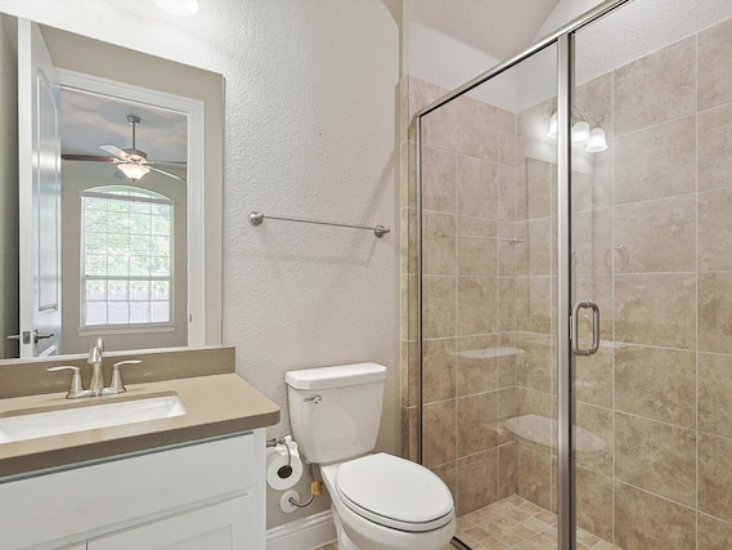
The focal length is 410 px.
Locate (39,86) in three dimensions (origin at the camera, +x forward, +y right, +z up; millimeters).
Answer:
(1287, -1019, 586)

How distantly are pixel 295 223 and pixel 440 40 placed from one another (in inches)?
49.5

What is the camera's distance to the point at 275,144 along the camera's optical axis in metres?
1.71

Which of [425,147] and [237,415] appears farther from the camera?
[425,147]

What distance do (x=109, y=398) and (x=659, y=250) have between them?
189 centimetres

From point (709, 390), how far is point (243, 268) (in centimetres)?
176

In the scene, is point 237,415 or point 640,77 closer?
point 237,415

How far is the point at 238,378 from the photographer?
1491 millimetres

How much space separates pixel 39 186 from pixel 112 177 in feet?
0.66

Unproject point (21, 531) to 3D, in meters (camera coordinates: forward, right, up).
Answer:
(0.81, -0.67, -0.50)

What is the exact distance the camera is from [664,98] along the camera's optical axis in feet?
4.80

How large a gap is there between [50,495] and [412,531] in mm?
899

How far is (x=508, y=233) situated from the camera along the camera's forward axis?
1719 millimetres

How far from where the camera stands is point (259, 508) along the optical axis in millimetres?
1057

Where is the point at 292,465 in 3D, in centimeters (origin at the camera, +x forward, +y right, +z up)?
(142, -25, -66)

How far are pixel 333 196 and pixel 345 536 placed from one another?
1.37 metres

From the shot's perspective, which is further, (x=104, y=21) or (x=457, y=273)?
(x=457, y=273)

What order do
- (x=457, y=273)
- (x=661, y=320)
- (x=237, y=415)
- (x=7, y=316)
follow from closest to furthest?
(x=237, y=415) < (x=7, y=316) < (x=661, y=320) < (x=457, y=273)

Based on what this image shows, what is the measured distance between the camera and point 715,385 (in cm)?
141

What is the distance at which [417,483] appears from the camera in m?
1.41

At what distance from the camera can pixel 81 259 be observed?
136cm

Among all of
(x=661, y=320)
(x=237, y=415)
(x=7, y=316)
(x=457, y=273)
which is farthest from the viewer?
(x=457, y=273)

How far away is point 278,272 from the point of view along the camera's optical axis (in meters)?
1.71
